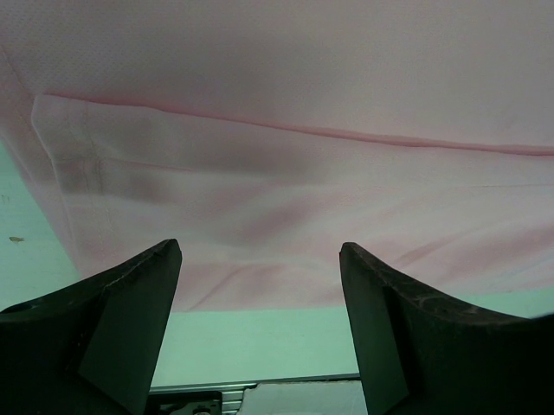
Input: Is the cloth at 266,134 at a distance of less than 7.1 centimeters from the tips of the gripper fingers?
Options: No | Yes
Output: Yes
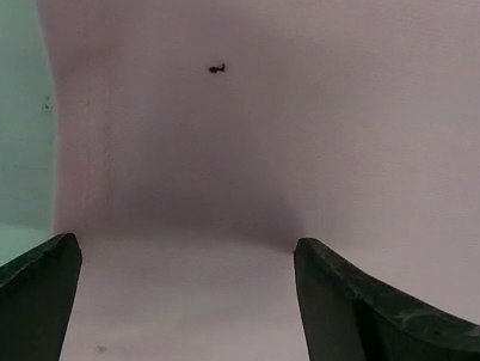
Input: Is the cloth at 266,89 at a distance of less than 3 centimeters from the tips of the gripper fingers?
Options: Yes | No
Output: No
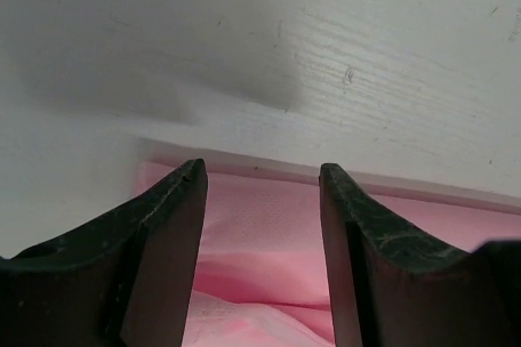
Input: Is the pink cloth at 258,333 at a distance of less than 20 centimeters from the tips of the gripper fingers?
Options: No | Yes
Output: Yes
